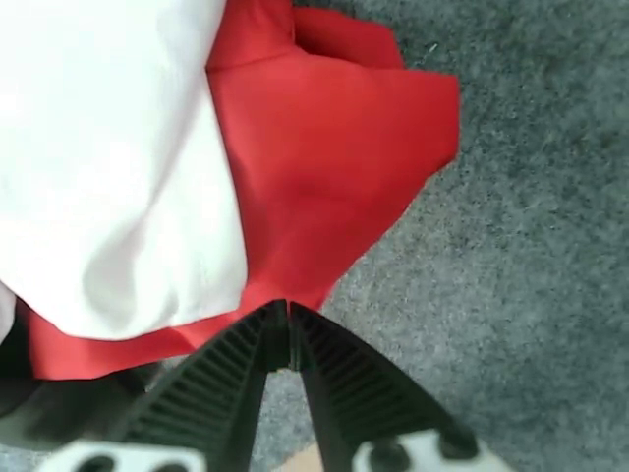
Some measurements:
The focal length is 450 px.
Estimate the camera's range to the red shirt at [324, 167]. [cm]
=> ~11.9 centimeters
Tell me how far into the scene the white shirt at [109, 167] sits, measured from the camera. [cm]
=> ~10.3 centimeters
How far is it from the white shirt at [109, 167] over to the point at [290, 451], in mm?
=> ~173 millimeters
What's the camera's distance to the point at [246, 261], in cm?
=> ~12.8 centimeters
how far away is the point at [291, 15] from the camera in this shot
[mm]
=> ~126 millimeters
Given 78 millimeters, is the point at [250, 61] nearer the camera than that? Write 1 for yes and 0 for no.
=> 0
